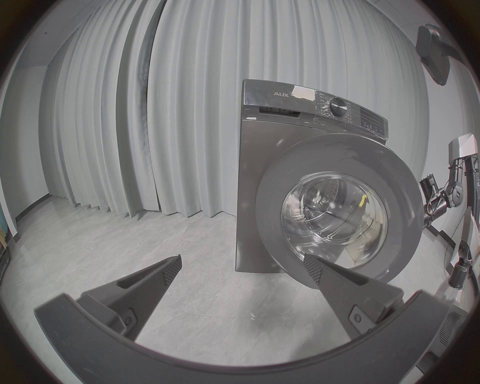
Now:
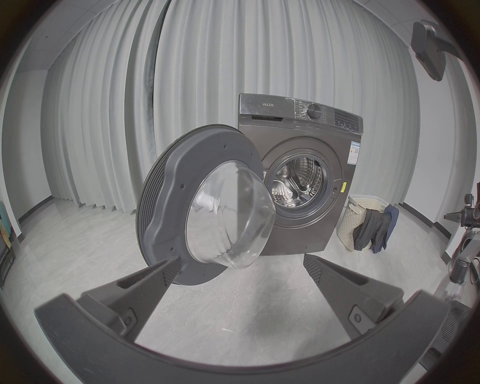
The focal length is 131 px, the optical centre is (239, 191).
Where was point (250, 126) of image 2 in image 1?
[255, 122]
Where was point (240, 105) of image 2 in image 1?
[244, 95]
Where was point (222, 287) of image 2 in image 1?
[218, 310]
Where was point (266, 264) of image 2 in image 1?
[268, 283]
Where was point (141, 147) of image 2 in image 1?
[133, 146]
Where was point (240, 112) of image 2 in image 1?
[244, 103]
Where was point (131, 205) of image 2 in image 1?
[124, 208]
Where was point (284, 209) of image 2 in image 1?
[294, 225]
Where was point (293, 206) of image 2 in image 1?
[303, 220]
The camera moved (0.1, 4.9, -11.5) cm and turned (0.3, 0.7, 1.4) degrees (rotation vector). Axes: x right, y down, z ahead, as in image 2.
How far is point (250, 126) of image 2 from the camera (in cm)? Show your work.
In image 1: (255, 122)
Lens distortion: too large to triangulate
Depth by eye ≈ 46.2 cm
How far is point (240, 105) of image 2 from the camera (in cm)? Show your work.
In image 1: (244, 95)
Lens distortion: too large to triangulate
Depth by eye ≈ 42.7 cm
